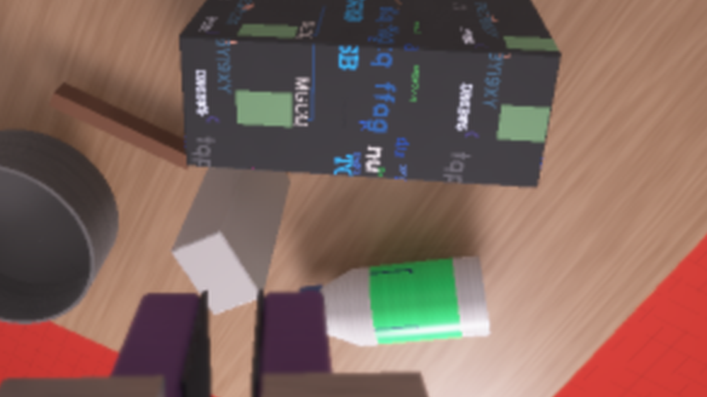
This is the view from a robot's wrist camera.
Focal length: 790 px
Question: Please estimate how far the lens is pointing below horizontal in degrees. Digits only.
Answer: 60

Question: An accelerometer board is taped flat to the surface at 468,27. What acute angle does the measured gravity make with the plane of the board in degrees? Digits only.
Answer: 0

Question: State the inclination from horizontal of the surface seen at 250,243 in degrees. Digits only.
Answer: 90

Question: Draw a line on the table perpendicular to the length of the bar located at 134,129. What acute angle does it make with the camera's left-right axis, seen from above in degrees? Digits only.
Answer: 67

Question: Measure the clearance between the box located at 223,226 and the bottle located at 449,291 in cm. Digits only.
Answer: 6

